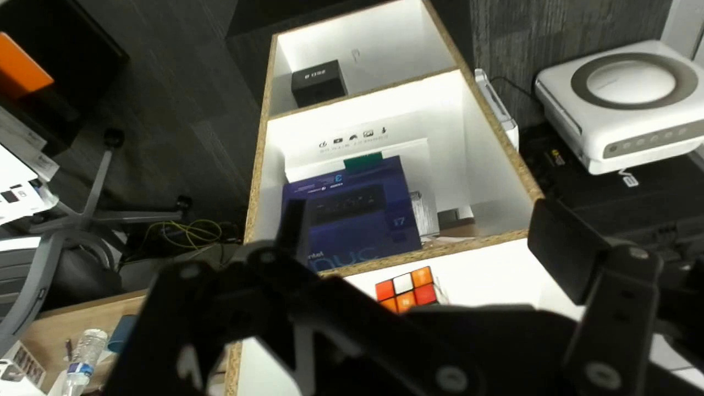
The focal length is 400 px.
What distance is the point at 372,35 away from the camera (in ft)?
2.46

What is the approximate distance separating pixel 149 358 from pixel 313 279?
0.04 meters

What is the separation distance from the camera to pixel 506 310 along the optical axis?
0.315ft

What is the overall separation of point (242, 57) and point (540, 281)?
0.65 meters

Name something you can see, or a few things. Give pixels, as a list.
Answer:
- cube (406, 286)
- dark blue box (358, 225)

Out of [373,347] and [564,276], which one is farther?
[564,276]

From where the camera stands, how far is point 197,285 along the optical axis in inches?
3.88

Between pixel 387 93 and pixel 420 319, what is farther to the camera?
pixel 387 93

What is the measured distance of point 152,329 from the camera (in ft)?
0.28

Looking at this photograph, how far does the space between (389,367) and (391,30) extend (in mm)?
757

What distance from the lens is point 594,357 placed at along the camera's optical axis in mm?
70

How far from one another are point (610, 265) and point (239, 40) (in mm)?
773

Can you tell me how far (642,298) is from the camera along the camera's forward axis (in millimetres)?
91

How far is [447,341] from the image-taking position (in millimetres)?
73

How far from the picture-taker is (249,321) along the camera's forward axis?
11.5cm

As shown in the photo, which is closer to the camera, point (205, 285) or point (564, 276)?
point (205, 285)

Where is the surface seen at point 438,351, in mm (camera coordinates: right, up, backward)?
(15, -27, -71)

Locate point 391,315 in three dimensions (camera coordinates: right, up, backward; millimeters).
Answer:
(8, -24, -83)
